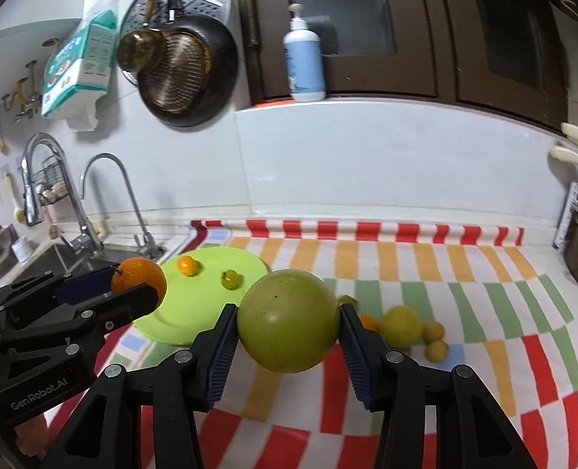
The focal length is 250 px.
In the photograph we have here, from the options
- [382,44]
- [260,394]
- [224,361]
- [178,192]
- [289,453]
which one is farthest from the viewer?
[178,192]

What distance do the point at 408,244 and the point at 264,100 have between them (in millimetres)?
390

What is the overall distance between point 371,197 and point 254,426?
392 millimetres

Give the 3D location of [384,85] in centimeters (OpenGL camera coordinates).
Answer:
(17.5, 27.5, -37.4)

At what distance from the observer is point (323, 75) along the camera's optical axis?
358 millimetres

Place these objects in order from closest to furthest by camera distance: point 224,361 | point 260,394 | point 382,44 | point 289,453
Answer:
point 224,361 < point 289,453 < point 260,394 < point 382,44

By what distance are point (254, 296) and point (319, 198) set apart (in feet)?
1.204

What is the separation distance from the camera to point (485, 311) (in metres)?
0.254

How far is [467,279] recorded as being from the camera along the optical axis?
0.314 metres

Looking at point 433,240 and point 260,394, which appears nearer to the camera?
point 260,394

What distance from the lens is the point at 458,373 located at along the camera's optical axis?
59mm

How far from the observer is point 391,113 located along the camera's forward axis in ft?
1.120

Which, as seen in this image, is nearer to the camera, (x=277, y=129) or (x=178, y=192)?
(x=277, y=129)

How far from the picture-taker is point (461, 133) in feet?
1.051

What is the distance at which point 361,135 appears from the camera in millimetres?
374

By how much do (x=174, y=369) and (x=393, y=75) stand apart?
50.1 cm

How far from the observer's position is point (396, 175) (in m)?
0.392

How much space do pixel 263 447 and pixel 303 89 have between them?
0.480 m

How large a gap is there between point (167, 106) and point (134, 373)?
0.447m

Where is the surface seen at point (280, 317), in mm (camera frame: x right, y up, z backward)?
(-3, -32, -92)

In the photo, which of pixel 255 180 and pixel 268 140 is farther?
pixel 255 180

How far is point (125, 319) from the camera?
107 mm

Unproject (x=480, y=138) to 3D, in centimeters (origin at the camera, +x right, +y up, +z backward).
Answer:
(33.1, 17.0, -31.2)
